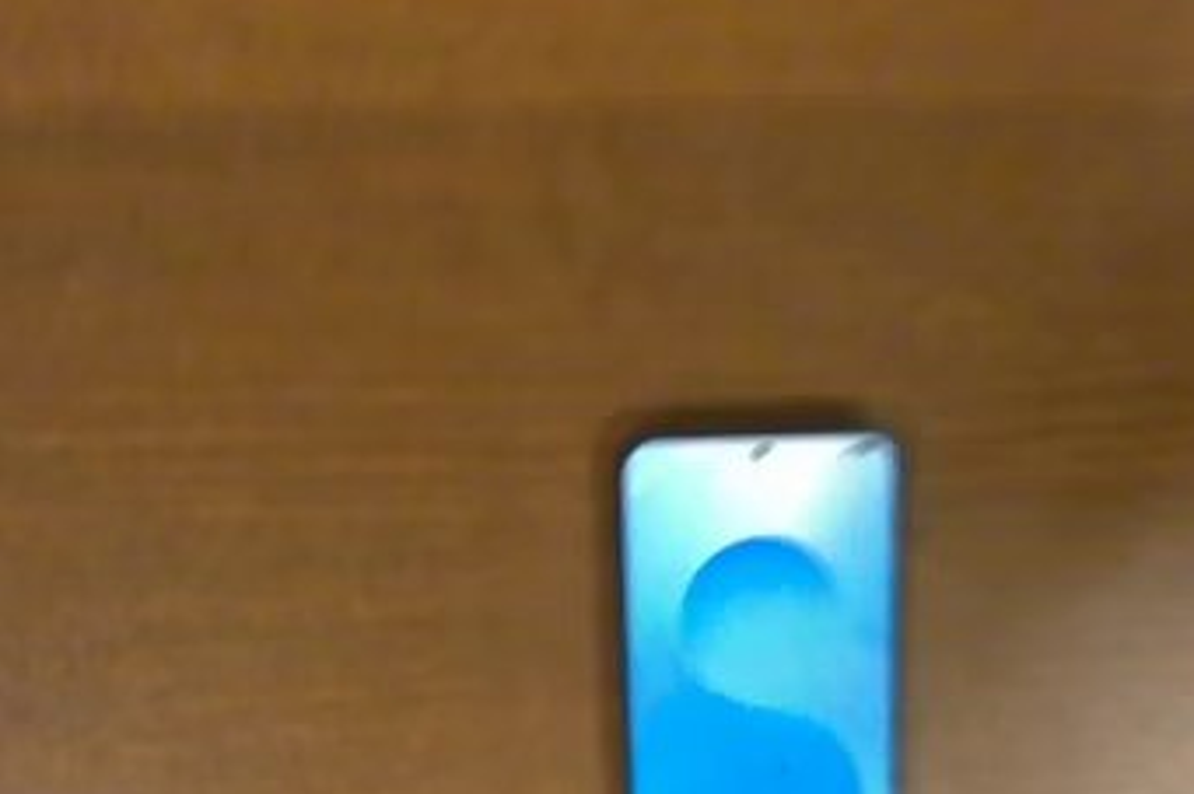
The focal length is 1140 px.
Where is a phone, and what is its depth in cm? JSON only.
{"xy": [758, 508], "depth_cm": 29.8}
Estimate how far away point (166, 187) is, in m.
0.275
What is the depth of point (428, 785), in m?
0.304
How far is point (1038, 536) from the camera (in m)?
0.323
